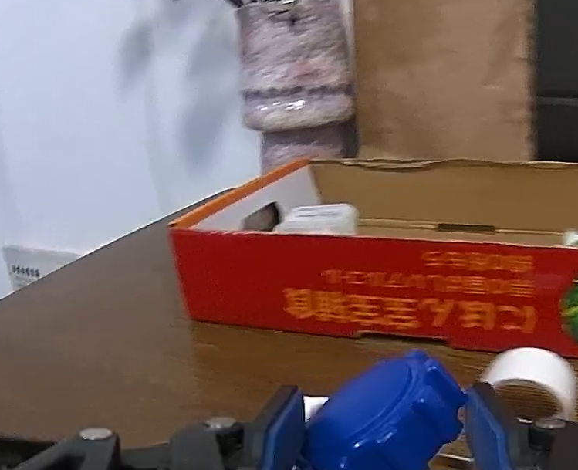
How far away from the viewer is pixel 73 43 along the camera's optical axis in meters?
0.963

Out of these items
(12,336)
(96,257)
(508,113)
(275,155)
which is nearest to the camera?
(12,336)

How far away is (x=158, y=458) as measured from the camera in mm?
93

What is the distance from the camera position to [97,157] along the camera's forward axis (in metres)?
1.016

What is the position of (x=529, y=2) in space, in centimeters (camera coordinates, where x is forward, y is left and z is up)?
(53.2, -24.5, 25.0)

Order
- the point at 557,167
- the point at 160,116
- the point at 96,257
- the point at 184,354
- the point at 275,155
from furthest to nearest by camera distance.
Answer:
the point at 160,116 → the point at 275,155 → the point at 96,257 → the point at 557,167 → the point at 184,354

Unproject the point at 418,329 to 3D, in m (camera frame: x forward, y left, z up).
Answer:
(0.333, -0.077, -0.057)

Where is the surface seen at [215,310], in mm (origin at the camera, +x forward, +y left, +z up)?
(400, 52, -52)

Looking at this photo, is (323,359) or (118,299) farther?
(118,299)

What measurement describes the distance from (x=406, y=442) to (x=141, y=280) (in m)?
0.424

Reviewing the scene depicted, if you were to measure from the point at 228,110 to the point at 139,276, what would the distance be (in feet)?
1.247

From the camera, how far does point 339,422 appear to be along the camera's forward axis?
0.408 feet

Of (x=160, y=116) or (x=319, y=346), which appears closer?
(x=319, y=346)

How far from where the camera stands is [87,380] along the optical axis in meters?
0.349

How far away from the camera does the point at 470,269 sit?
0.304 metres

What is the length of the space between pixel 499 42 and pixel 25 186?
102.5 centimetres

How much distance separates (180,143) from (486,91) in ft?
1.664

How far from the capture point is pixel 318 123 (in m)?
0.631

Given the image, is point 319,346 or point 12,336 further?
point 12,336

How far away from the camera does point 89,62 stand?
3.133 feet

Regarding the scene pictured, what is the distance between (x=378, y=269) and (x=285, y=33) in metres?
0.367

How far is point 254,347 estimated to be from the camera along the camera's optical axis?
1.205 feet

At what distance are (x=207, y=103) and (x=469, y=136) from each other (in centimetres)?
42.2
